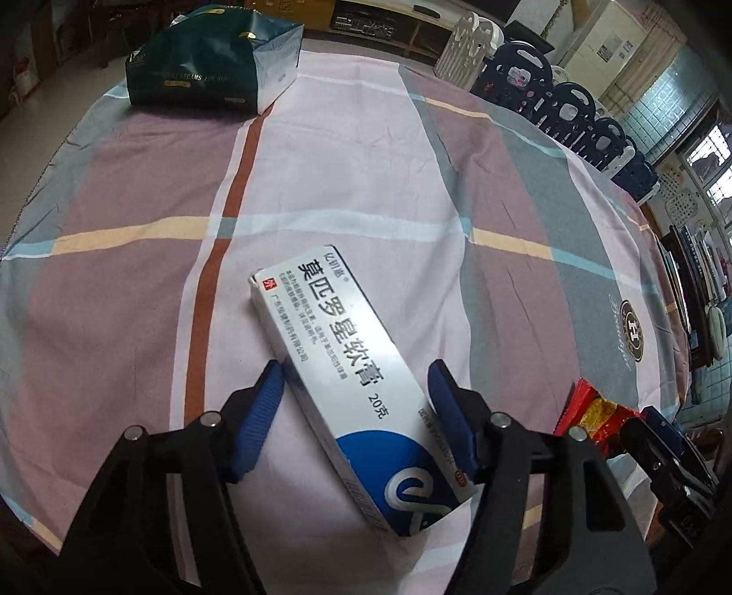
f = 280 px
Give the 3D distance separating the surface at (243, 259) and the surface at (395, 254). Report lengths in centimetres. ~8.6 cm
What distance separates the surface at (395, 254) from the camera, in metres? ~0.163 m
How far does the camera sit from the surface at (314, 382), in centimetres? ~10.1 cm
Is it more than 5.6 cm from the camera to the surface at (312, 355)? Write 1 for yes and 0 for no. 1
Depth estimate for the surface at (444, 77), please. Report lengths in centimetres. ~132.2 cm
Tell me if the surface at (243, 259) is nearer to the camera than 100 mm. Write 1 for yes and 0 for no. 0
